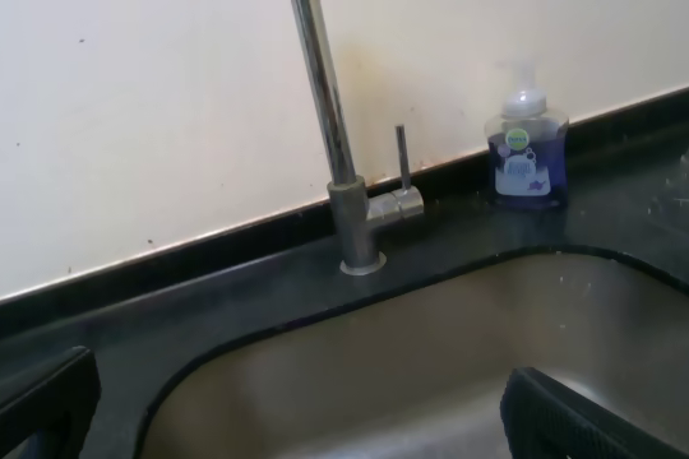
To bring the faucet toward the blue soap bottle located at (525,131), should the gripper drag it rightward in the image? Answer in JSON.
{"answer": "yes"}
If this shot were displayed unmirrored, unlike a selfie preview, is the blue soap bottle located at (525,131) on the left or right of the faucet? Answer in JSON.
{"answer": "right"}
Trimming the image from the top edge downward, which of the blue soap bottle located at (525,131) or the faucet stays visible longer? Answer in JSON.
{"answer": "the faucet"}
